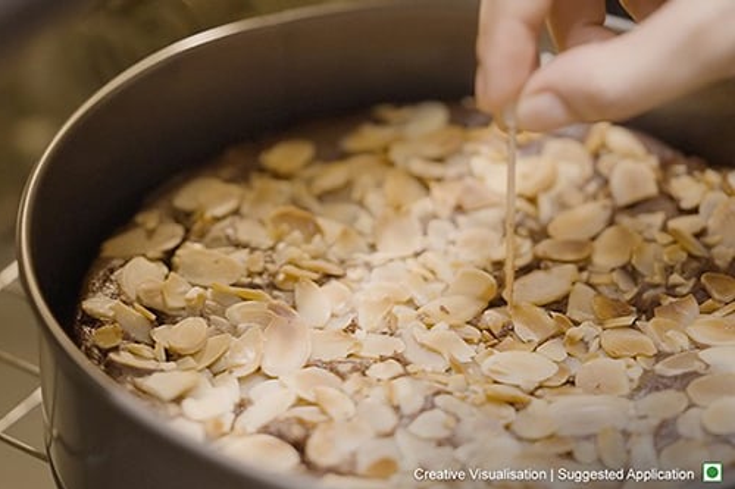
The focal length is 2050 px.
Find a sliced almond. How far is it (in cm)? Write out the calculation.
Pixel: (263, 451)
Opposite edges: (222, 444), (299, 460)
Size in the image = √((299 − 222)² + (460 − 444)²) = 79 px
Actual size ≈ 1.9 cm
Depth = focal length × actual size ÷ size in the image = 2050 × 1.9 ÷ 79 = 49.3 cm
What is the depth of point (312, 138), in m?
0.64
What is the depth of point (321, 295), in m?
0.56
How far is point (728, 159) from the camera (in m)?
0.62
